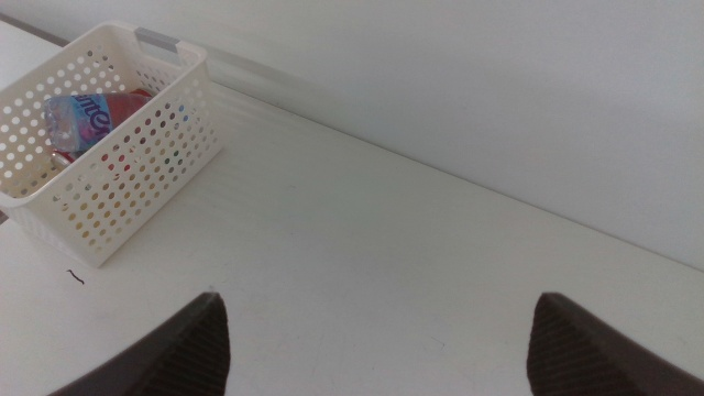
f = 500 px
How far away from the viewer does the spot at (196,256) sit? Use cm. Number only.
57.8

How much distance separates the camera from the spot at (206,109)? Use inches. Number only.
24.7

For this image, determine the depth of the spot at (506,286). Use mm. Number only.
529

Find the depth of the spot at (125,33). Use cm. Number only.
64.2

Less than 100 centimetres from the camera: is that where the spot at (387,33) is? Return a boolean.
true

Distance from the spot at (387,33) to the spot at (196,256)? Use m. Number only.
0.333

